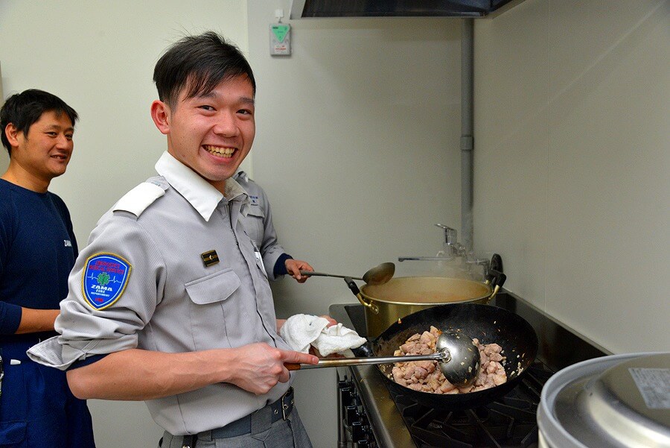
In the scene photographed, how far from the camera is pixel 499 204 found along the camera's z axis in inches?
75.4

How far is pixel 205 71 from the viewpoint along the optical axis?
0.99m

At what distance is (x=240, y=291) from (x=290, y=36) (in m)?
1.42

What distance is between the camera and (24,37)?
216cm

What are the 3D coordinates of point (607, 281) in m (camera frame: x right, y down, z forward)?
(0.61, 0.13, 1.25)

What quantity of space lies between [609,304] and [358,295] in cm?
67

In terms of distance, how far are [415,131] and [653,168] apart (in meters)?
1.26

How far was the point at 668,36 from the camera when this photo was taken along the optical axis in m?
1.01

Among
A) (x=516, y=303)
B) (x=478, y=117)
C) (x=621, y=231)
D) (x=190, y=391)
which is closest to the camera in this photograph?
(x=190, y=391)

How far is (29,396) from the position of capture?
1611 millimetres

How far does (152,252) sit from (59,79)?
5.26 ft

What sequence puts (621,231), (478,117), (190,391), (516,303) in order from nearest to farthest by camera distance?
(190,391) < (621,231) < (516,303) < (478,117)

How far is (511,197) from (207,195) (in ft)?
3.67

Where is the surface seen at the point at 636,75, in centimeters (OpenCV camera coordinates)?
(60, -30, 111)

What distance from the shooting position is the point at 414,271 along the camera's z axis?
7.64ft

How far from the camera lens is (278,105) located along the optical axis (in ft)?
7.27

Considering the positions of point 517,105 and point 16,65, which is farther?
point 16,65

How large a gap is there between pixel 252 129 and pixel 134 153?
4.47 ft

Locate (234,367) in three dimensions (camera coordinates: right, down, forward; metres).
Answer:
(-0.17, 0.24, 0.94)

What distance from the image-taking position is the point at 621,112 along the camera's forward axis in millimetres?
1171

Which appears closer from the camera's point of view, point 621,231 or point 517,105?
point 621,231

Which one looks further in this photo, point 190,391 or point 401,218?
point 401,218

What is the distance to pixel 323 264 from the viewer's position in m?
2.30
